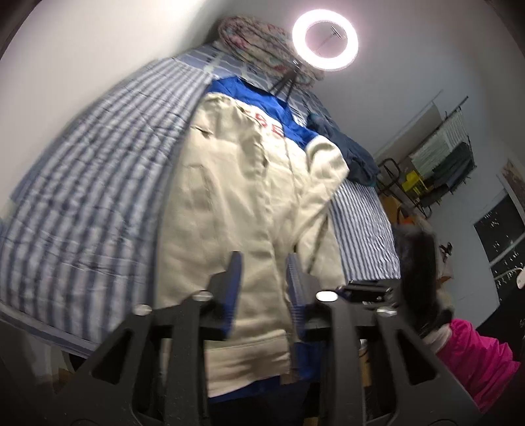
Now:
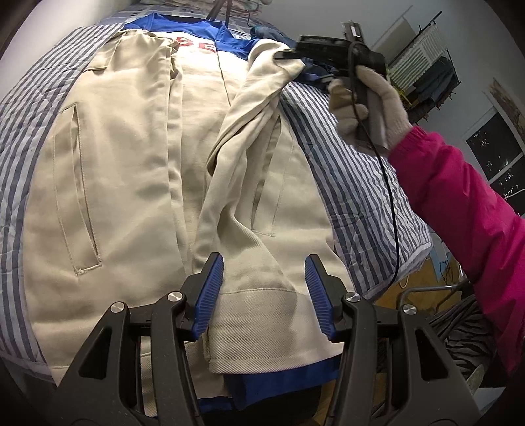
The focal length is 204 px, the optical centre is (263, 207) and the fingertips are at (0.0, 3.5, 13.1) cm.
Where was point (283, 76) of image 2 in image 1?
[335, 183]
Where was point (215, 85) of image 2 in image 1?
[286, 176]
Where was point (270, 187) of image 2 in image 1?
[317, 263]
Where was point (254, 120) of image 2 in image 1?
[318, 220]
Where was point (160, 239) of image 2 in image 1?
[268, 283]
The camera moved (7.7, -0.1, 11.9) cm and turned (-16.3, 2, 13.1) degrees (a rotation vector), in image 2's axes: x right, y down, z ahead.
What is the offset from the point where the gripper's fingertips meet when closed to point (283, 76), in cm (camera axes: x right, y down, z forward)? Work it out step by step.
Match in image 1: (335, 183)
Lens distortion: too large to triangulate
Depth by eye ≈ 24.6 cm
Right of the camera ≈ 2.9 cm
Down from the camera ≈ -18.7 cm
From the fingertips = (right, down, depth) - fingertips = (2.9, -18.7, 24.6) - (0.0, 3.5, 13.1) = (2.9, -22.2, 11.5) cm
Is that point where the fingertips would close? no
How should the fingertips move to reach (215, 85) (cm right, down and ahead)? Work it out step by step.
Match in image 1: (286, 176)
Lens distortion: too large to triangulate
Depth by eye ≈ 25.4 cm
Right of the camera ≈ -7.1 cm
Down from the camera ≈ -18.1 cm
From the fingertips = (right, down, depth) - fingertips = (-7.1, -18.1, 25.4) - (0.0, 3.5, 13.1) = (-7.1, -21.6, 12.3) cm
Is that point where the fingertips would close? no
